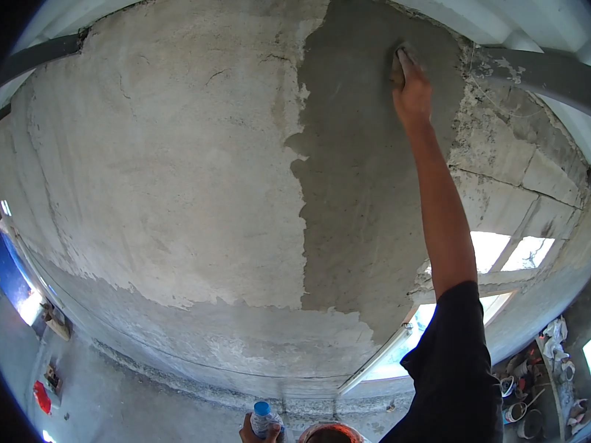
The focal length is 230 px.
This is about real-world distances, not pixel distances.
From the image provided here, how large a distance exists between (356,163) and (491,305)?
4.309 feet

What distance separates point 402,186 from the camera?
0.502 metres

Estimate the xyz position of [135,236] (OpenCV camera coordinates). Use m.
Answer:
(-0.562, 0.050, 0.651)

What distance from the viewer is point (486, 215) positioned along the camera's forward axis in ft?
1.752

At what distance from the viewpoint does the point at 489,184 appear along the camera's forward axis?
47.3 centimetres

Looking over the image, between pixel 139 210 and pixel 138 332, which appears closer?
pixel 139 210

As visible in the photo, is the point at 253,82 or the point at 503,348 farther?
the point at 503,348

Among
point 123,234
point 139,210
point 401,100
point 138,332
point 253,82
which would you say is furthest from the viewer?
point 138,332

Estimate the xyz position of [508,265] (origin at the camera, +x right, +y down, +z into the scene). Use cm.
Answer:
(99.5, 21.2, 69.9)

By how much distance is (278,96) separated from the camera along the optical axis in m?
0.401

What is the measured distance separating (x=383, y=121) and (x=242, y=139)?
29.8cm

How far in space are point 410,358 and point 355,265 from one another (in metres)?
0.417

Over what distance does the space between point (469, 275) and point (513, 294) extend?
114.0 centimetres

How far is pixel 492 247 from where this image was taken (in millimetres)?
839

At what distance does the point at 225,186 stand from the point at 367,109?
36.8 cm

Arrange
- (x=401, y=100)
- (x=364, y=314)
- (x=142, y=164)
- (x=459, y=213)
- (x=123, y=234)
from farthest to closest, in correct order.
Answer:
(x=364, y=314) → (x=123, y=234) → (x=142, y=164) → (x=401, y=100) → (x=459, y=213)

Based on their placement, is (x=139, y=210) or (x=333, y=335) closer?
(x=139, y=210)

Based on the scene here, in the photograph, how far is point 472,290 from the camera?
217mm

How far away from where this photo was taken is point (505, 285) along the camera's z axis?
0.725 metres

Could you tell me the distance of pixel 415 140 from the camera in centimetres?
31.3

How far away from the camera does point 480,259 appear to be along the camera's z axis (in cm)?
77.1

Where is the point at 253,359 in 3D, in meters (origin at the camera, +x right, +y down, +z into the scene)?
(-0.264, 0.816, 1.162)

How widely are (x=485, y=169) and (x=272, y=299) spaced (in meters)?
0.817
